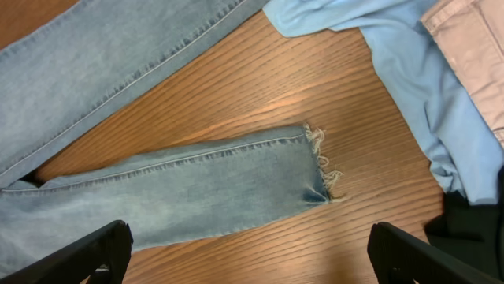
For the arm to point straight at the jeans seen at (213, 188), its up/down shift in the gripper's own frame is 16.6 cm down.
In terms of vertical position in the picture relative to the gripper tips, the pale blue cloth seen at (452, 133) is further up.
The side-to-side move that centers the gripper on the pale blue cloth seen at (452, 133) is 22.9 cm to the right.
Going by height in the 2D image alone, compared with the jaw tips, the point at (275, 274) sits lower.
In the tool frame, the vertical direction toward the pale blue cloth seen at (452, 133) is down.
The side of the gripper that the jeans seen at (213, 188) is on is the left.
